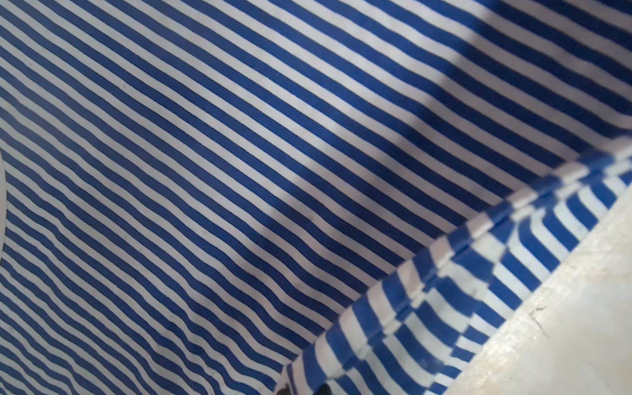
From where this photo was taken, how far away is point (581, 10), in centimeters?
Point (581, 10) sits 13.9 centimeters from the camera.
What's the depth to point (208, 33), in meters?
The distance between the lens and point (208, 33) is 0.167 meters.
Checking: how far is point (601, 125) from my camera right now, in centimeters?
From where the picture was taken, point (601, 125) is about 13.9 centimeters away.
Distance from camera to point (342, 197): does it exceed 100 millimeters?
Yes.
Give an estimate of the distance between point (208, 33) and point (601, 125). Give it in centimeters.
distance from point (208, 33) to point (601, 125) is roughly 17.4 centimeters
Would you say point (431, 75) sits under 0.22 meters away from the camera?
Yes.
